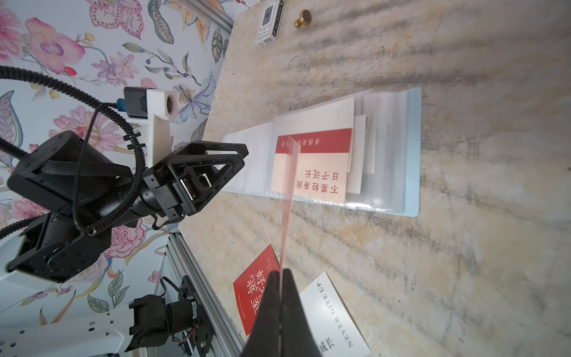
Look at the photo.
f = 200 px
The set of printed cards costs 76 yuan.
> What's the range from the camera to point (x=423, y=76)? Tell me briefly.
Point (x=423, y=76) appears at a camera distance of 245 mm.
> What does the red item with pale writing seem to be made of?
It seems to be made of paper or card.
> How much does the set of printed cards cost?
76 yuan
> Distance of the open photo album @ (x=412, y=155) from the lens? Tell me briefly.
The camera is separated from the open photo album @ (x=412, y=155) by 236 mm.
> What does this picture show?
A black robot arm reaches over a tabletop holding printed cards and a clear plastic sleeve, with a floral-patterned surface beside it.
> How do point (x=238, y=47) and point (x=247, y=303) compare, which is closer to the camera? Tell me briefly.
Of point (x=238, y=47) and point (x=247, y=303), nearest the camera position is point (x=247, y=303).
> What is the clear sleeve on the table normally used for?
Holding papers or cards
